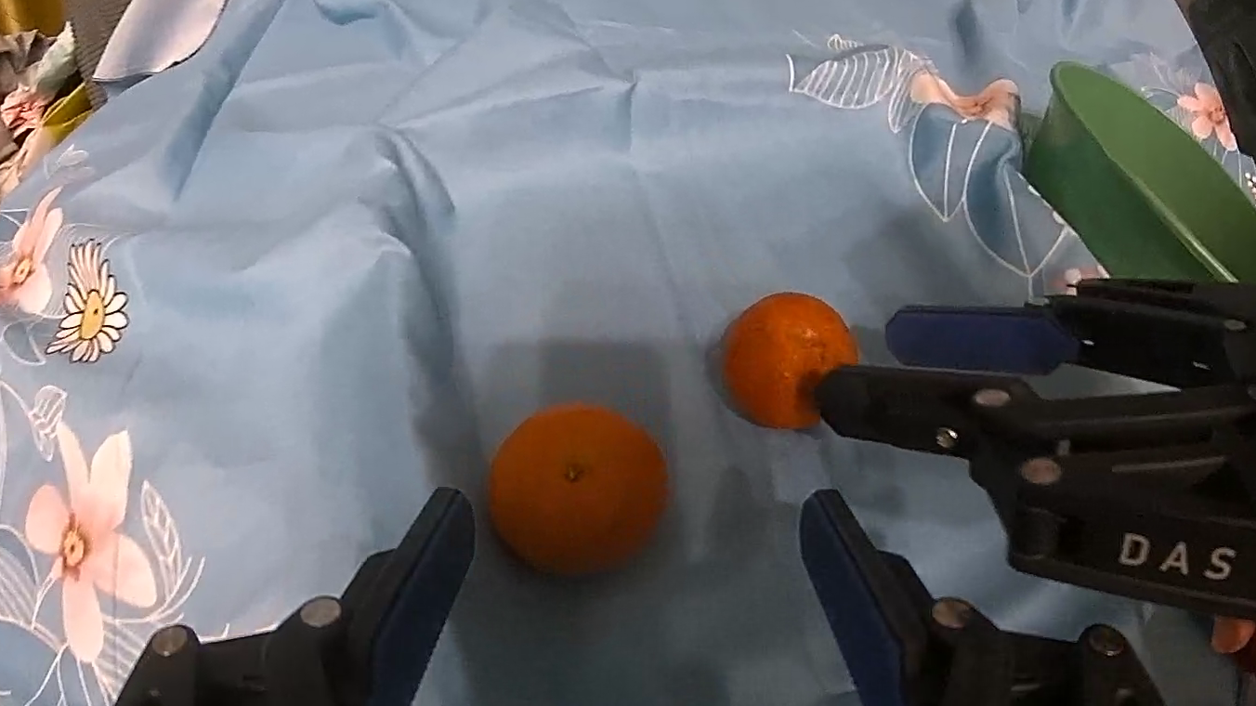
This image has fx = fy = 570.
1. Judging by the image, how wide do you think the orange at <577, 481> is?
[1] 75 mm
[2] 45 mm
[3] 127 mm
[2] 45 mm
2. Range to the orange at <577, 481>?
[1] 128 mm
[2] 187 mm
[3] 60 mm
[4] 87 mm
[1] 128 mm
3. Let me check the distance from the orange at <577, 481> to the blue cloth at <494, 129>.
[1] 162 mm
[2] 318 mm
[1] 162 mm
